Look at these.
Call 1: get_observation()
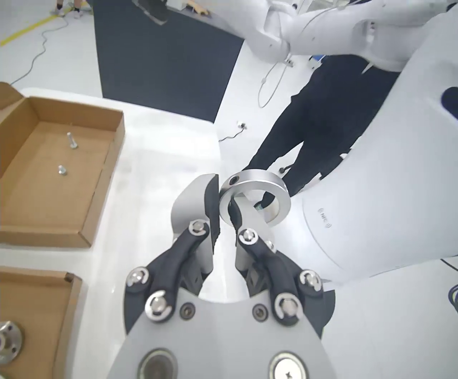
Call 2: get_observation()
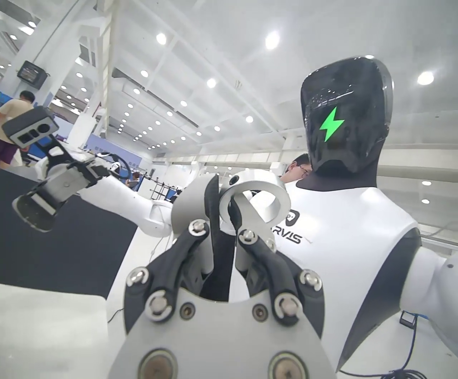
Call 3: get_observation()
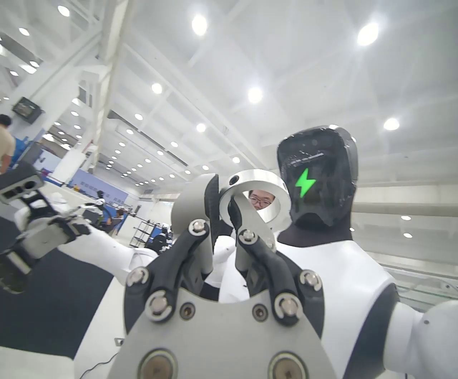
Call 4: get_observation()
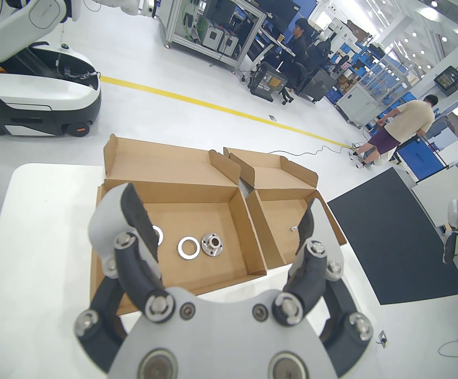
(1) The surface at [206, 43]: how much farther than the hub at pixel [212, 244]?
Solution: 204.4 cm.
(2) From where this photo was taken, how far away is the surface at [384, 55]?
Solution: 442.4 cm.
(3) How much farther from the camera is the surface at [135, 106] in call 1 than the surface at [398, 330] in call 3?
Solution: 34.6 cm.
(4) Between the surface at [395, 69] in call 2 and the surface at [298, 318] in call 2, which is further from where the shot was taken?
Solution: The surface at [395, 69] in call 2.
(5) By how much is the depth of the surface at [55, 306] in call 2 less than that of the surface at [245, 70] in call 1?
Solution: 287.5 cm.
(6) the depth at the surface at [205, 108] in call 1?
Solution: 119.3 cm.
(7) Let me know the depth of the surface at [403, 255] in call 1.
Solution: 23.9 cm.
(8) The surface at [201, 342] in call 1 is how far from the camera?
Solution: 5.0 cm.
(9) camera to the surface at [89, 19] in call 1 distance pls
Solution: 247.2 cm.
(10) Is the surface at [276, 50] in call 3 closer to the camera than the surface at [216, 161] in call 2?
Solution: Yes.
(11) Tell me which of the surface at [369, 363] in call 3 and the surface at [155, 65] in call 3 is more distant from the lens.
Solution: The surface at [155, 65] in call 3.
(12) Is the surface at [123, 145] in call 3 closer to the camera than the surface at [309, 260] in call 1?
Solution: No.
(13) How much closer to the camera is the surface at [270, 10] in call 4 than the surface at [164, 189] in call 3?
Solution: 646.5 cm.
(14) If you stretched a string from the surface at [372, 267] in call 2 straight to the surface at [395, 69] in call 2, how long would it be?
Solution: 539.2 cm.
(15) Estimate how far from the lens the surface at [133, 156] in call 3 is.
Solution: 795.5 cm.
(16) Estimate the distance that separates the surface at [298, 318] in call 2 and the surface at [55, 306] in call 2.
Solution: 66.9 cm.
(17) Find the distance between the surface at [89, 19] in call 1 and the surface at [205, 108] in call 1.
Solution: 330.9 cm.
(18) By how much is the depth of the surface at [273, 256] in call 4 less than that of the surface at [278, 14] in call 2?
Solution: 276.5 cm.
